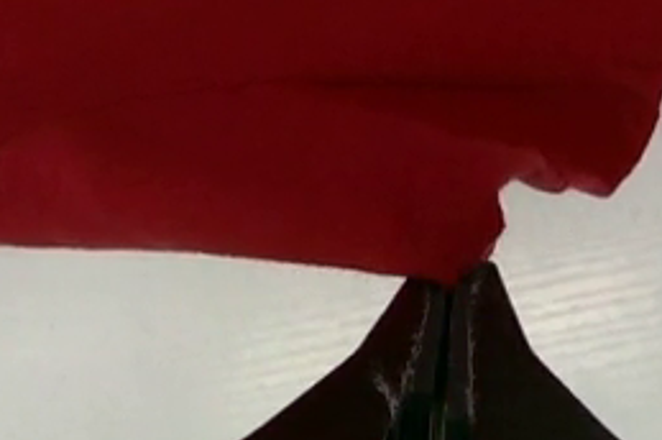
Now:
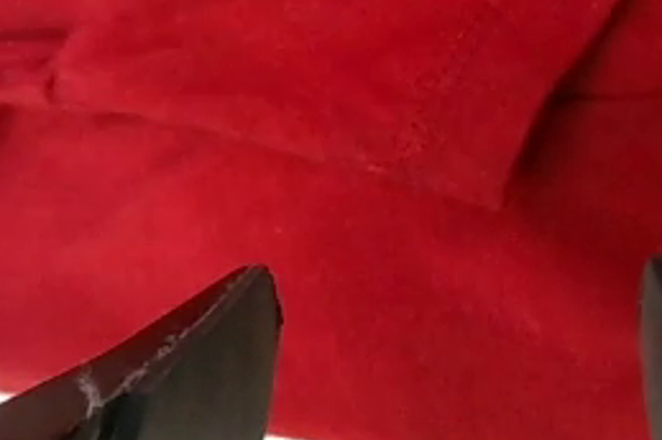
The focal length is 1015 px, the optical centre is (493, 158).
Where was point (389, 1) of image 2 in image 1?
out of view
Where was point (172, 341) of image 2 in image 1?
on the gripper
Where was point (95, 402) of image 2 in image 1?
on the gripper
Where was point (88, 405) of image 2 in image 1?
on the gripper
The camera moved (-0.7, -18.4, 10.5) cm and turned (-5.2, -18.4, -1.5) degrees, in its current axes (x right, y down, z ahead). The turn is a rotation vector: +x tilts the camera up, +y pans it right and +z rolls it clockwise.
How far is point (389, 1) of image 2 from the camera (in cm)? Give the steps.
Match in image 1: out of view, so can't triangulate
Depth ≈ 18.6 cm
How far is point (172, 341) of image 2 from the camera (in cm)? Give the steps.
Match in image 1: it moves with the camera, so can't triangulate
Depth ≈ 11.1 cm
